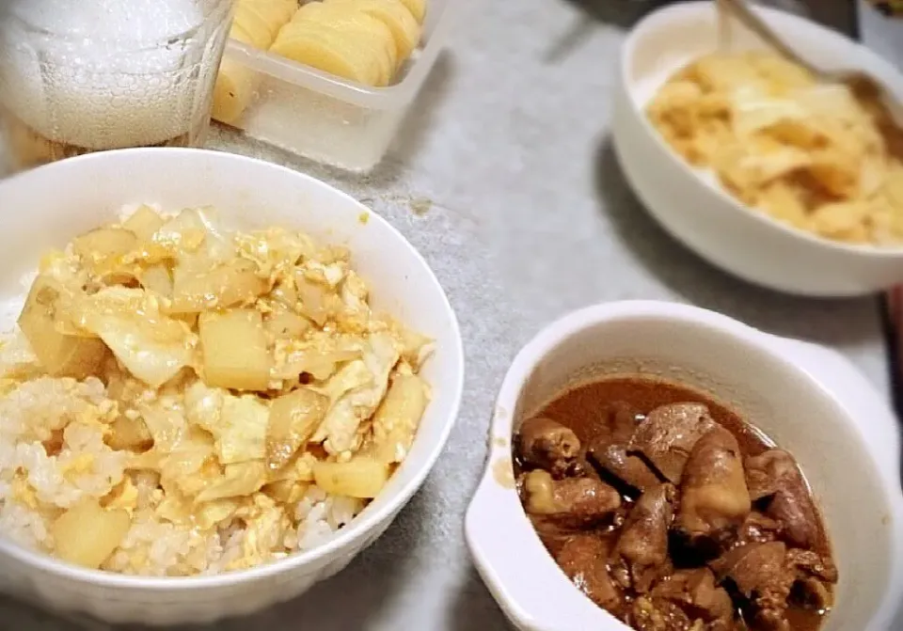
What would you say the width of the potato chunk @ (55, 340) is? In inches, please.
About 0.7 inches.
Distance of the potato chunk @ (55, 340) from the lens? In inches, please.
About 16.9 inches.
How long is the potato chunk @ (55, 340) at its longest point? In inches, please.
About 1.2 inches.
